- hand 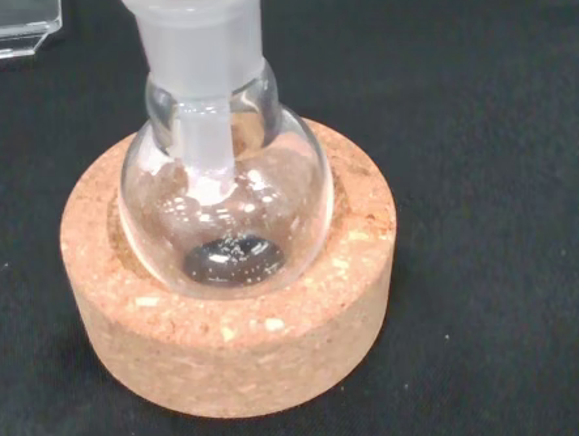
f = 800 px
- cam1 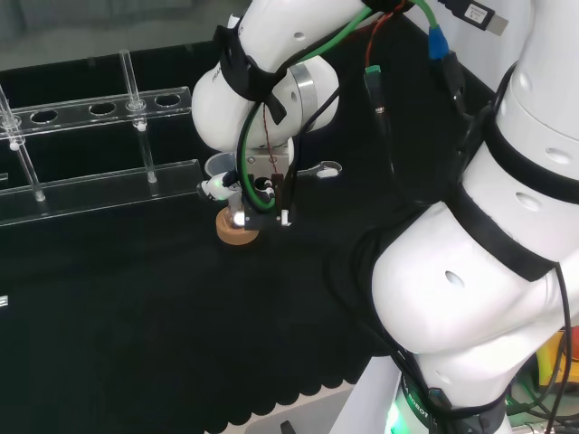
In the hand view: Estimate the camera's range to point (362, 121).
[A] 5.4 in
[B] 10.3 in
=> [B] 10.3 in
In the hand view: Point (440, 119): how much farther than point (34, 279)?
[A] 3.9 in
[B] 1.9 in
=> [B] 1.9 in
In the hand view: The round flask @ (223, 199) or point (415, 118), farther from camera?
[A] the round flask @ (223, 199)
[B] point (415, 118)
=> [B] point (415, 118)
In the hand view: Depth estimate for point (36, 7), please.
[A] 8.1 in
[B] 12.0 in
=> [B] 12.0 in
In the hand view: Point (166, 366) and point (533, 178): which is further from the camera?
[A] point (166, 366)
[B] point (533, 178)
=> [B] point (533, 178)
